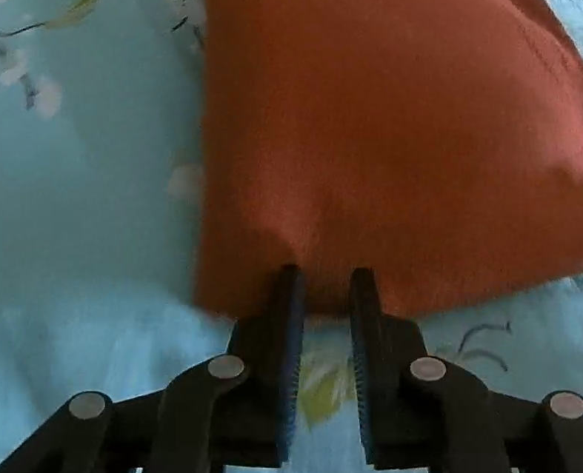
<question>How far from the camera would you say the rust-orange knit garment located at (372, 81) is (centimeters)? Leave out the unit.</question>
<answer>15.9</answer>
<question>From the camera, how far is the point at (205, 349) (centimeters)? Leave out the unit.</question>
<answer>13.2</answer>
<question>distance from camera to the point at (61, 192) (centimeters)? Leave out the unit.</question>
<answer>13.8</answer>
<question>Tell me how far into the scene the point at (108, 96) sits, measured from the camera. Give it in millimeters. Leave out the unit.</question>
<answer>159</answer>
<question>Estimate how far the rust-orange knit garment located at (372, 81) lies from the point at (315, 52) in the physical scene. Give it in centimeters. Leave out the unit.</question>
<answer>2.3</answer>
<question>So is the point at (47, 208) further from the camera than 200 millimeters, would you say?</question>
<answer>no</answer>
